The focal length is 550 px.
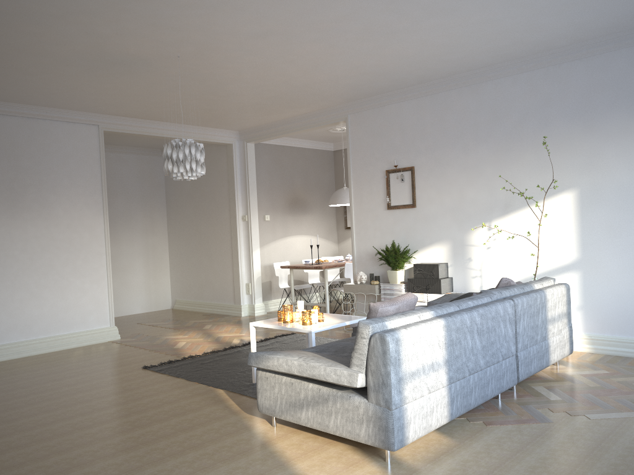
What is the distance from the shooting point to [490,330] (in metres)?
3.53

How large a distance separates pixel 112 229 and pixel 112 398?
16.9 ft

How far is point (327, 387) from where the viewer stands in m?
3.08

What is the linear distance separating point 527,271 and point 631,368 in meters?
1.31

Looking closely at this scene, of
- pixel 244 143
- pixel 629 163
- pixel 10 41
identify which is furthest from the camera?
pixel 244 143

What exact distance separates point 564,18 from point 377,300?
3630 mm

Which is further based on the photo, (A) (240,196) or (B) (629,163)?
(A) (240,196)

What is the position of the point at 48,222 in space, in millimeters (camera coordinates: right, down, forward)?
(-3089, -267, 6319)

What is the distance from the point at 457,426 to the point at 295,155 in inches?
257

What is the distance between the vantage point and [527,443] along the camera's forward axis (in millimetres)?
3024

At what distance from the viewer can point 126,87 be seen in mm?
5586

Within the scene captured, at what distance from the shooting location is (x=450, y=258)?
235 inches

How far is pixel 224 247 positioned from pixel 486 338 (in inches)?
223

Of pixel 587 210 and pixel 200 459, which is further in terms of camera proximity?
pixel 587 210

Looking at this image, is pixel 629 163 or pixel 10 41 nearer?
pixel 10 41

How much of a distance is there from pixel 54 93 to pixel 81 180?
123 centimetres

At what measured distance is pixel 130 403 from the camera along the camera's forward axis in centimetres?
413

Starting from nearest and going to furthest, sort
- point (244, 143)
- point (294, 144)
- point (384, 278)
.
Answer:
point (384, 278)
point (244, 143)
point (294, 144)

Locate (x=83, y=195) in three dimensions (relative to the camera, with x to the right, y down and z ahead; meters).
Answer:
(-2.82, -0.62, 6.61)

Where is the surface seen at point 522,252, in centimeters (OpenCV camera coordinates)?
(203, 6, 543)

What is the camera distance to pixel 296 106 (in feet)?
22.3

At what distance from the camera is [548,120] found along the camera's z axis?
5.18 metres

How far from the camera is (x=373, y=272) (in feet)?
22.0
